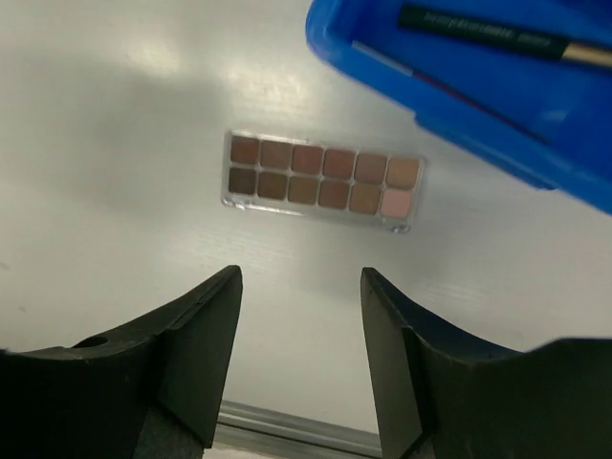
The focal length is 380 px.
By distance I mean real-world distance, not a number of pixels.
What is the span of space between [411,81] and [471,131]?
0.034 m

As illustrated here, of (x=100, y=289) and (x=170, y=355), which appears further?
(x=100, y=289)

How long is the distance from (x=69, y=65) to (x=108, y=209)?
101 mm

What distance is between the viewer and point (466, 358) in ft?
0.200

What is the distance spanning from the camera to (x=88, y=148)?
26.5cm

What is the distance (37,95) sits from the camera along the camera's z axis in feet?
0.845

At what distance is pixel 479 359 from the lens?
0.061 m

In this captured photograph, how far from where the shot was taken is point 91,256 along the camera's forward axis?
29.1 centimetres

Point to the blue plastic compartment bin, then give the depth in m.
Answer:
[497,91], 0.227 m

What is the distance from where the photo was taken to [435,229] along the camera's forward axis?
0.846 ft

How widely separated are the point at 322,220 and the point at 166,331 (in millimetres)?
185

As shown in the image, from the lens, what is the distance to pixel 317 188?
0.253 metres

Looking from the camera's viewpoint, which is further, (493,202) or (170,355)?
(493,202)

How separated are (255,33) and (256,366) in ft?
0.808

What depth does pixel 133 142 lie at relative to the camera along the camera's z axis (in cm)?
26.1

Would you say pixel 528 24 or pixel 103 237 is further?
pixel 103 237

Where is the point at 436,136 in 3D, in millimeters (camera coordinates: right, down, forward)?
(78, -58, 240)

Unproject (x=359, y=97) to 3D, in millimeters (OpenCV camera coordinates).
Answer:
(28, -82, 238)
